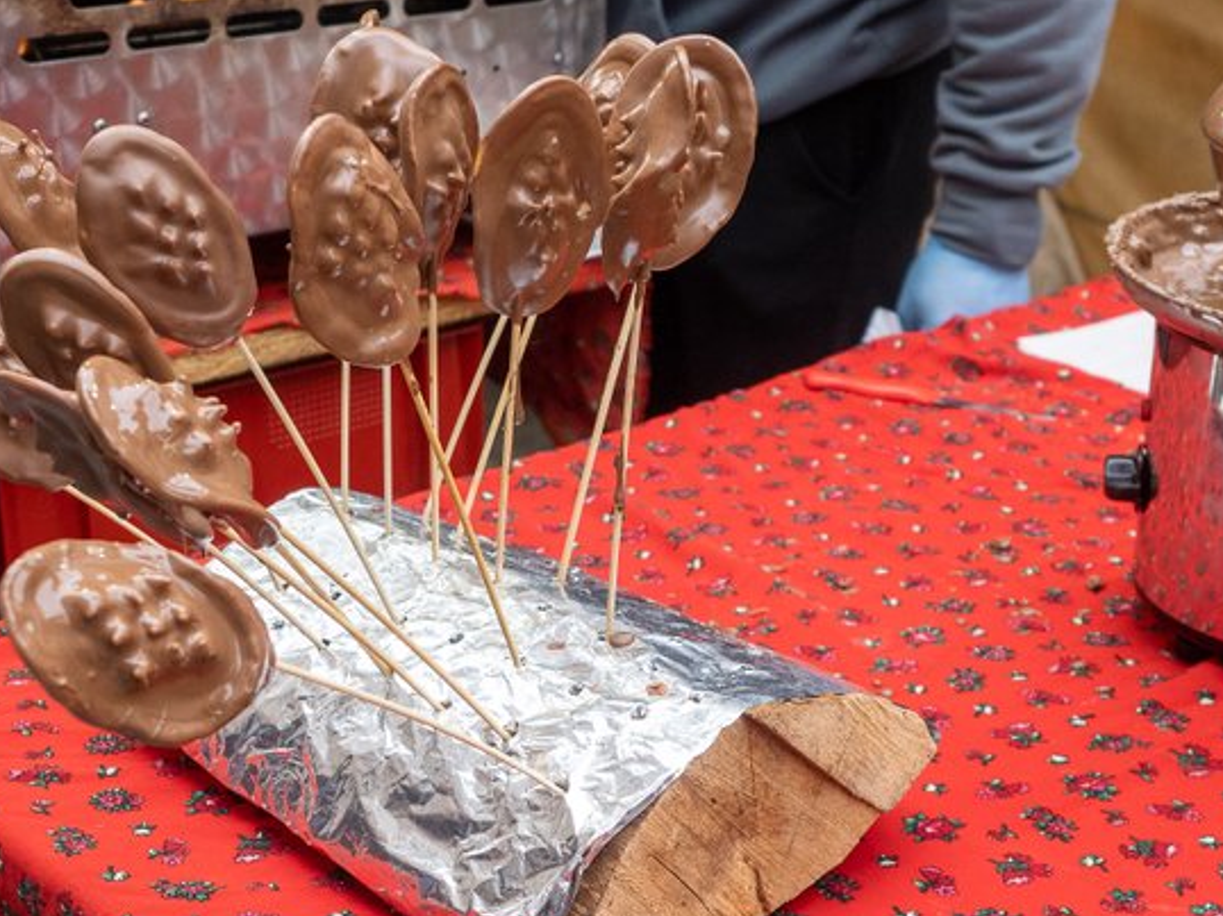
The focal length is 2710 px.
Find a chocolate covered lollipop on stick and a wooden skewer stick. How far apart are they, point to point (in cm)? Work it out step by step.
Chocolate covered lollipop on stick: at (667, 207), depth ≈ 106.0 cm
Wooden skewer stick: at (621, 464), depth ≈ 109.9 cm
Difference across the image ≈ 10.3 cm
Depth difference = 109.9 − 106.0 = 3.9 cm
Total distance = √(difference across the image² + depth difference²) = √(10.3² + 3.9²) = 11.0 cm
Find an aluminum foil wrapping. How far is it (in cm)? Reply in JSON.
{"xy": [448, 787], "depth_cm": 98.7}
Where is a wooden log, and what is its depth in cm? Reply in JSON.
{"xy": [733, 844], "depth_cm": 98.5}
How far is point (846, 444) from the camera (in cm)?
143.1
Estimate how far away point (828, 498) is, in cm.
135.7
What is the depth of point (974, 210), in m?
1.774
